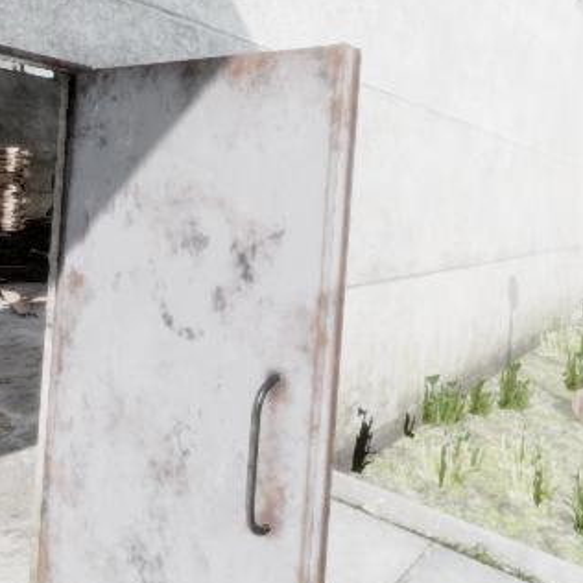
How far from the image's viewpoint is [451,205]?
509 centimetres

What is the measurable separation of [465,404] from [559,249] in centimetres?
411

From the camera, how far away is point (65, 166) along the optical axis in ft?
7.40

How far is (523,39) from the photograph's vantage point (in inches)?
242

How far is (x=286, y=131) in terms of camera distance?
156 cm

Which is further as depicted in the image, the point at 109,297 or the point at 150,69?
the point at 109,297

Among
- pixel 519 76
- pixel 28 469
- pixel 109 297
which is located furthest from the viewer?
pixel 519 76

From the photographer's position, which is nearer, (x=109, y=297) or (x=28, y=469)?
(x=109, y=297)

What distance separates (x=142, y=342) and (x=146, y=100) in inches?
31.1

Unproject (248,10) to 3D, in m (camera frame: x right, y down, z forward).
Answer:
(-0.21, -1.39, 2.74)

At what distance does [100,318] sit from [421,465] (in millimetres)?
3010

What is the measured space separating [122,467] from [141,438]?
0.15 meters

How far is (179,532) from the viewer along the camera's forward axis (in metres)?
1.95

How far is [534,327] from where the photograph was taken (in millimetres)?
7866

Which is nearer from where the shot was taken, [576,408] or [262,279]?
[262,279]

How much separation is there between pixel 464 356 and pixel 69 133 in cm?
455

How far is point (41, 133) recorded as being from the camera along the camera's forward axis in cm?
1878

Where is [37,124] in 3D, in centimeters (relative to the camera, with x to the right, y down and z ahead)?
(-807, -542, 1863)

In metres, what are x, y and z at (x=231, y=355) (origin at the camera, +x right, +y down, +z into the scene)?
(-0.17, 0.17, 1.76)

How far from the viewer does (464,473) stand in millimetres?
4105

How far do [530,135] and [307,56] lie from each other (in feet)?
20.2

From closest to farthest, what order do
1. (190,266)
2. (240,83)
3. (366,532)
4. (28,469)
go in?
(240,83) < (190,266) < (366,532) < (28,469)

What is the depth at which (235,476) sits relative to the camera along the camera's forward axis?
179 cm
